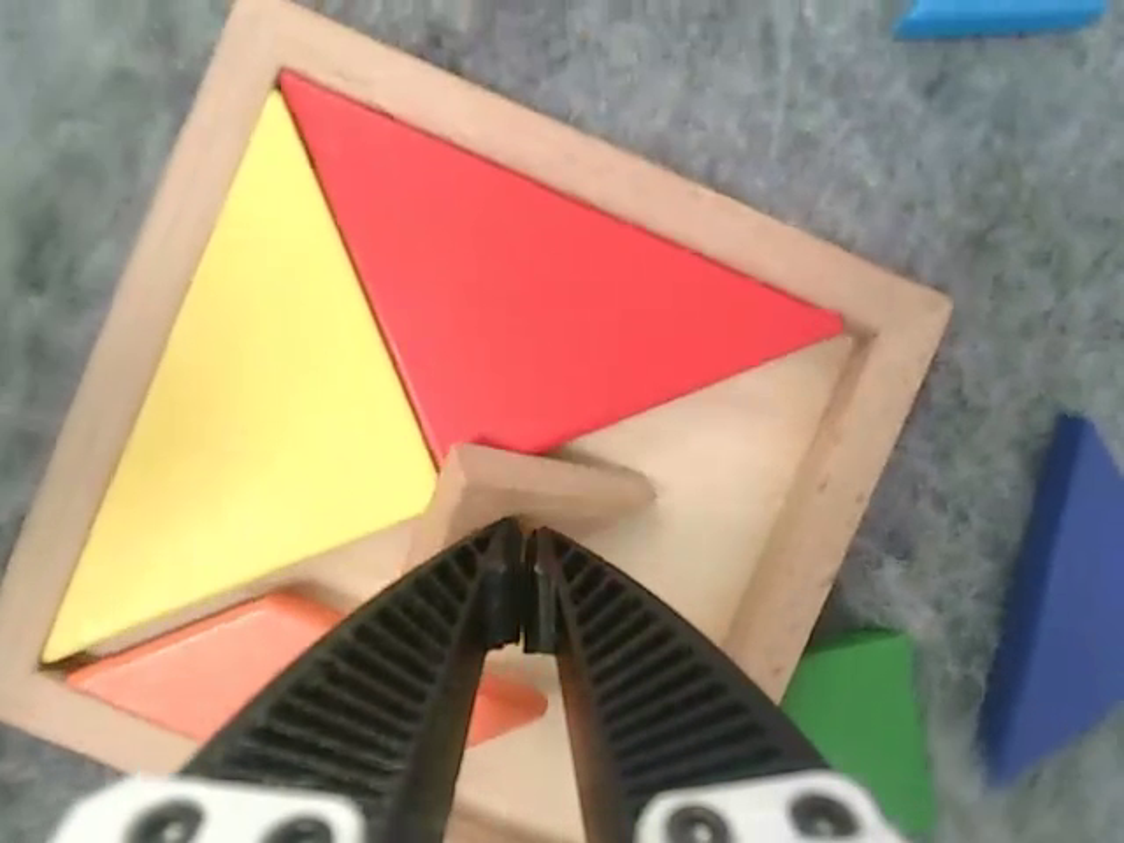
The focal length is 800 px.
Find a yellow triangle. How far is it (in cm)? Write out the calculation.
Location: (274, 448)
Endpoints: (155, 374), (432, 486)
Size in the image = sqrt((432 - 155)^2 + (486 - 374)^2) = 299 px
Physical size: about 4.8 cm
Distance from the camera = focal length * physical size / size in the image = 800 * 4.8 / 299 = 12.8 cm
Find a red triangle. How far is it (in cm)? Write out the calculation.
Location: (540, 320)
Endpoints: (455, 443), (564, 198)
Size in the image = sqrt((564 - 455)^2 + (443 - 198)^2) = 268 px
Physical size: about 4.4 cm
Distance from the camera = focal length * physical size / size in the image = 800 * 4.4 / 268 = 13.1 cm
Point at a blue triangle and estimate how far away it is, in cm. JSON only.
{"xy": [1056, 680], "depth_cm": 14.0}
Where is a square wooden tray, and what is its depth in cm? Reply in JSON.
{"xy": [826, 411], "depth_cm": 13.9}
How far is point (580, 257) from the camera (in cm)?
13.1
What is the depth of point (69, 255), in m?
0.133
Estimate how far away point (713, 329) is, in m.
0.133
